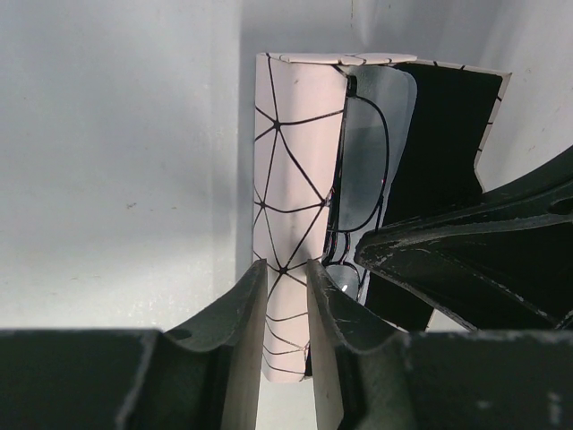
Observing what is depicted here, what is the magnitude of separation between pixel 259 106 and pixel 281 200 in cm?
3.6

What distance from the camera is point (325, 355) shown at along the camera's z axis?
0.090 metres

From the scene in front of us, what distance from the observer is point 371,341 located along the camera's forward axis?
6.7cm

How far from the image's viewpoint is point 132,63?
4.31 inches

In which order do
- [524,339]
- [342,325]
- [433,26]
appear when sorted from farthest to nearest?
[433,26] → [342,325] → [524,339]

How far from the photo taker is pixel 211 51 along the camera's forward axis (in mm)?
118

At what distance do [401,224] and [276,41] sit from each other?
0.302ft

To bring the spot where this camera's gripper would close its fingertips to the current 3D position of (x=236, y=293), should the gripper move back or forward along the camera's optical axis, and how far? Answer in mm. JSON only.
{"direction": "back", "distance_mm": 46}

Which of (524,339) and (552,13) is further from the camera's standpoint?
(552,13)

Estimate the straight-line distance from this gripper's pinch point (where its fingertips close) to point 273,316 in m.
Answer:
0.032

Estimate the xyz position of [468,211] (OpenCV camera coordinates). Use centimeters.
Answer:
(7.3, -0.2, 14.2)

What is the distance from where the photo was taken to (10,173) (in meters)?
0.109

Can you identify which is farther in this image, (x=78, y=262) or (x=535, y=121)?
(x=535, y=121)

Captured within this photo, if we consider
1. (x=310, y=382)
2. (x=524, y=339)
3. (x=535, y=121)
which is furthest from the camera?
(x=310, y=382)

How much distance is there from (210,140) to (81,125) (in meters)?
0.043

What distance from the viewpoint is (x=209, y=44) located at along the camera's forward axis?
0.384ft

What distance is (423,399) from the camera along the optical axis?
3.5 centimetres

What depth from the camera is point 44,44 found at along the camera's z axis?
97 mm

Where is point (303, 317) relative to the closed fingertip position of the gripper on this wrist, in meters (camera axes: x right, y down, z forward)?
(0.009, 0.029, 0.016)

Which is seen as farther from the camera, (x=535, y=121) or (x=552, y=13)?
(x=535, y=121)

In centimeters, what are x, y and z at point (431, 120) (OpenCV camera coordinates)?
(6.4, -4.4, 15.8)

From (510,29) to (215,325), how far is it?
8.05 inches

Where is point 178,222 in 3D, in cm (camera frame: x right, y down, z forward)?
(-4.6, 0.2, 14.5)

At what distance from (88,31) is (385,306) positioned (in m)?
0.181

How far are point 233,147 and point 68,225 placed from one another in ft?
0.218

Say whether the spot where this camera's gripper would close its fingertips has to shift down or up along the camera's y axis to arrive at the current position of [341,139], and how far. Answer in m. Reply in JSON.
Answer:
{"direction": "up", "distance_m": 0.049}

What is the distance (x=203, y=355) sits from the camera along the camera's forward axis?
0.163 feet
